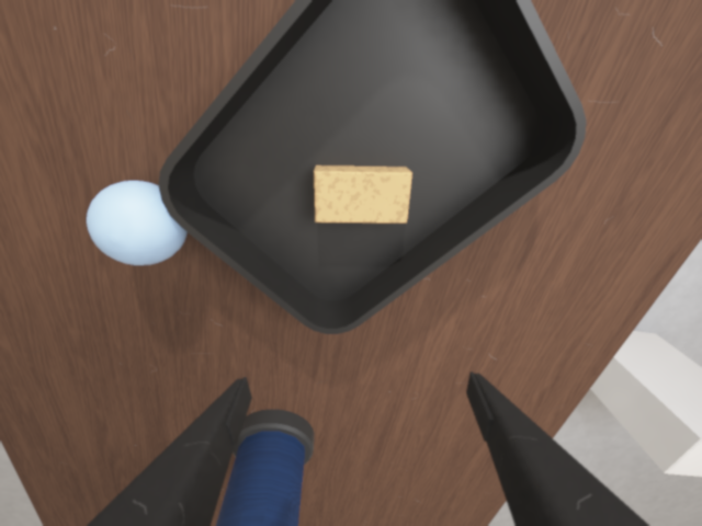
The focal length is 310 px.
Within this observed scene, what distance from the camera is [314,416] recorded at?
353 millimetres

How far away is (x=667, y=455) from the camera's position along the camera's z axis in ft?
3.298

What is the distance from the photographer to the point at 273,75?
7.83 inches

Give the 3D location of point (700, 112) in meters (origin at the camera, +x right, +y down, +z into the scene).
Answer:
(0.245, -0.106, 0.220)

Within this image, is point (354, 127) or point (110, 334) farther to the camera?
point (110, 334)

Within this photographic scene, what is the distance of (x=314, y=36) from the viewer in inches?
7.50

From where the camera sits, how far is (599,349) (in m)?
0.320

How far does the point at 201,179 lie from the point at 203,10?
0.100 m

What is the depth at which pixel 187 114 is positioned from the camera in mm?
210

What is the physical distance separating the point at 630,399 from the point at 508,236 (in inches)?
53.30

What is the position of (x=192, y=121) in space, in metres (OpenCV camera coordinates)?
(-0.107, -0.096, 0.212)

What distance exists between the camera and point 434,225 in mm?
249

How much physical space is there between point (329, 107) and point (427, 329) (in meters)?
0.209

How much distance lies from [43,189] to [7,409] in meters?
0.271

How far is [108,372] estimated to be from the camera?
0.312m

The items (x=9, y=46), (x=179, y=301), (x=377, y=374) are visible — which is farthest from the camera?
(x=377, y=374)

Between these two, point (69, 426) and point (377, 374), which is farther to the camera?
point (69, 426)
